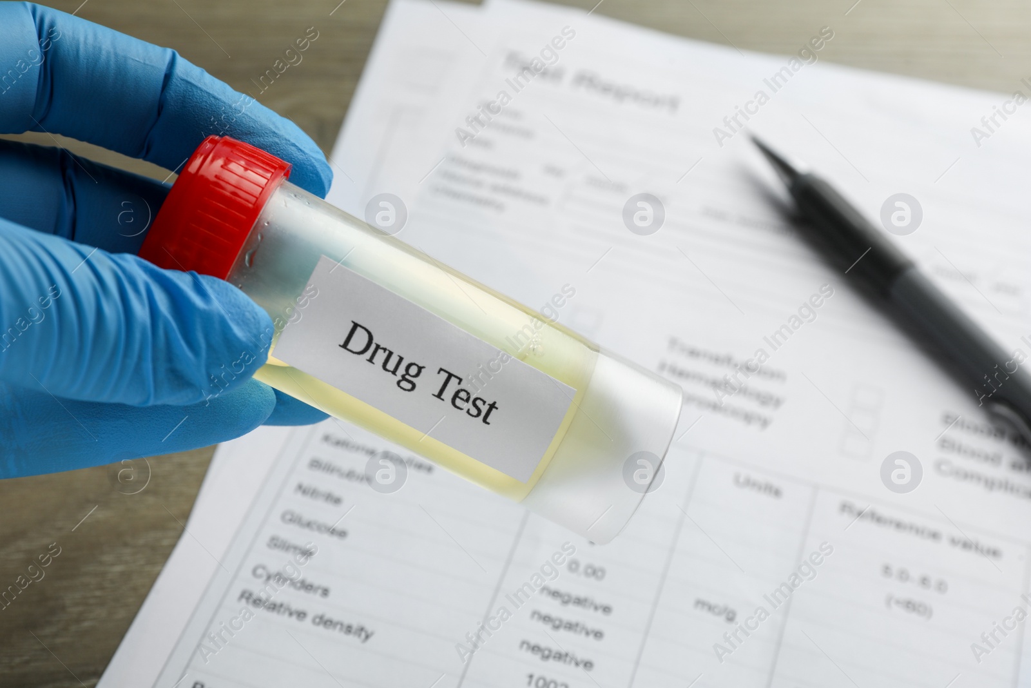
[request] Which one is closer up, the spot at <377, 508> or the plastic specimen container located at <421, 347>? Use a full sentence.
[reply] For the spot at <377, 508> versus the plastic specimen container located at <421, 347>, closer to the camera is the plastic specimen container located at <421, 347>.
[request] Find the distance between the white label on container located at <425, 371> and the red screw cap located at <212, 206>. I need it in meters. Use a full sentence.
[reply] Measured point to point, the white label on container located at <425, 371> and the red screw cap located at <212, 206> are 0.043 meters apart.
[request] What's the camera-distance offset of the spot at <955, 487> beyond the white label on container located at <425, 371> (meters)? Use a full sentence.
[reply] The depth of the spot at <955, 487> exceeds that of the white label on container located at <425, 371> by 0.049 meters.
[request] Give the depth of the red screw cap located at <212, 206> relative to the camera. I need it in meters. Use a full sentence.
[reply] The red screw cap located at <212, 206> is at a depth of 0.145 meters.
